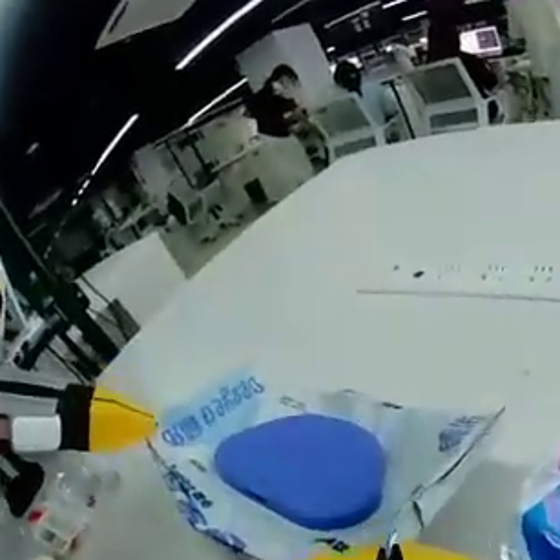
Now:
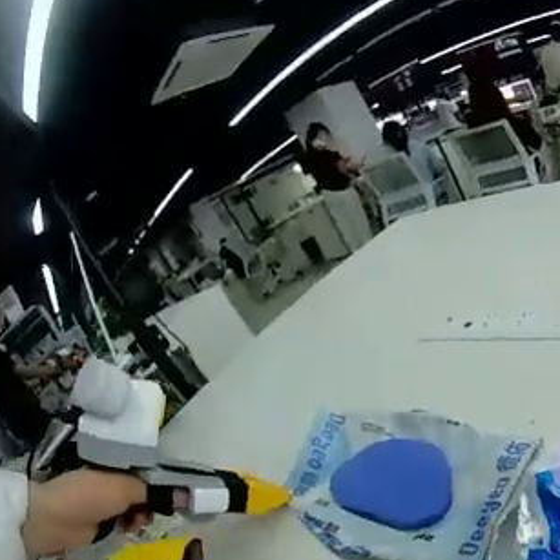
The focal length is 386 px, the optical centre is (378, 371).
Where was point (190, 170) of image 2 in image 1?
[135, 116]
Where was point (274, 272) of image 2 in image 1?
[216, 216]
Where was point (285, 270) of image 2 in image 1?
[227, 214]
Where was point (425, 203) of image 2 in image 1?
[374, 144]
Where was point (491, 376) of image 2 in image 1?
[448, 344]
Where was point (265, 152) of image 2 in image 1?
[213, 96]
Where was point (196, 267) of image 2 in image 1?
[138, 214]
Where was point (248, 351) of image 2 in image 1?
[172, 305]
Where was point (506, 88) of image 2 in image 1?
[469, 34]
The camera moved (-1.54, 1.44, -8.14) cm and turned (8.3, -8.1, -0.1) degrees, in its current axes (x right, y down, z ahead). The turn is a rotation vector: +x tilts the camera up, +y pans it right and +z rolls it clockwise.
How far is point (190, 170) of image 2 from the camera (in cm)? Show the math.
In image 1: (135, 116)
Lens distortion: too large to triangulate
Depth by eye ≈ 438.3 cm
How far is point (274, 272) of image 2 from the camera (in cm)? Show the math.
In image 1: (216, 216)
Lens distortion: too large to triangulate
Depth by eye ≈ 461.6 cm
